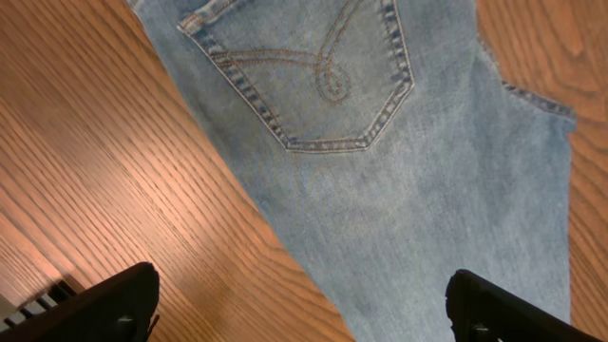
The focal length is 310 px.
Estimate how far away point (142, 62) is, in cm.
23.4
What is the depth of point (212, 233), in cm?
27.9
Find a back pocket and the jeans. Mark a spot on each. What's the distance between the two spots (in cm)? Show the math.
Back pocket: pixel (309, 55), depth ≈ 23.6 cm
Jeans: pixel (395, 156), depth ≈ 26.2 cm
Gap in the image plane ≈ 10.6 cm
Depth gap = 26.2 - 23.6 = 2.6 cm
Distance = √(gap in the image plane² + depth gap²) = √(10.6² + 2.6²) = 10.9 cm
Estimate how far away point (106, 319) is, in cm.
7.3
